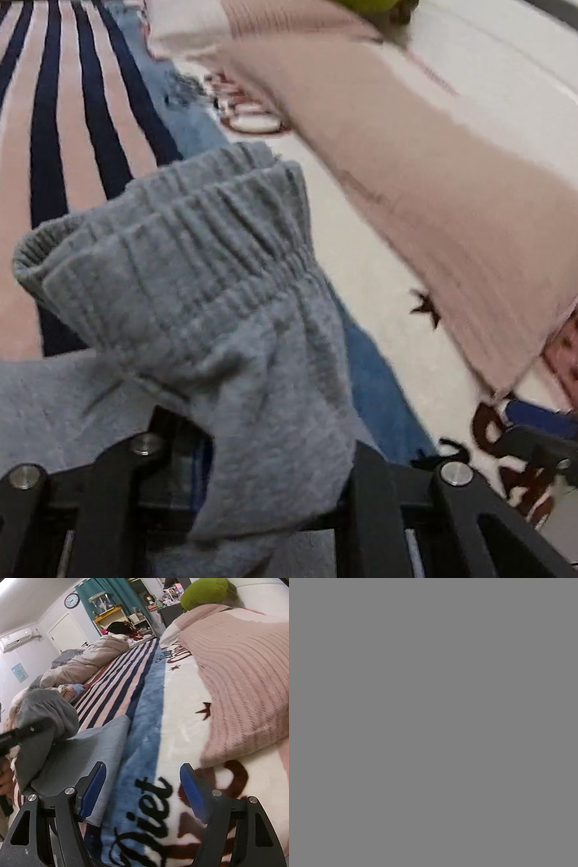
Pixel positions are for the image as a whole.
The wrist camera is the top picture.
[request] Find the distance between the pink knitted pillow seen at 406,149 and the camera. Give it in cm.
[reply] 44.1 cm
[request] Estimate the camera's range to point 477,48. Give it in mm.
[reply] 632 mm
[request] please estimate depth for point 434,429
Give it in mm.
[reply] 266 mm
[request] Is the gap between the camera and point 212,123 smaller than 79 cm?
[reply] yes
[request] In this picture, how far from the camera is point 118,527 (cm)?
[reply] 5.6 cm
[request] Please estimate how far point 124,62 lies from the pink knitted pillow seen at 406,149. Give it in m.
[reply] 0.464 m
